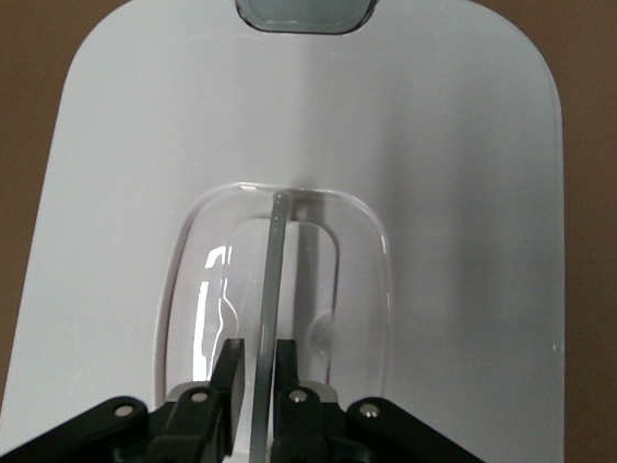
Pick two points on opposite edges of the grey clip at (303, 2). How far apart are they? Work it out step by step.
Physical span ~ 7.5 cm
Edge pixels: (240, 1), (371, 4)
Span in pixels = sqrt((371 - 240)**2 + (4 - 1)**2) = 131 px
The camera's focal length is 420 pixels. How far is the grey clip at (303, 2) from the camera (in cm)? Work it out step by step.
Depth = focal length * physical span / span in pixels = 420 * 7.5 / 131 = 24.0 cm
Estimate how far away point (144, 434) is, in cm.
10.9
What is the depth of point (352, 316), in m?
0.21
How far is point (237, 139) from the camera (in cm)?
24.0
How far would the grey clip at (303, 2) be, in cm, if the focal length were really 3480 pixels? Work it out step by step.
Depth = focal length * physical span / span in pixels = 3480 * 7.5 / 131 = 199.2 cm
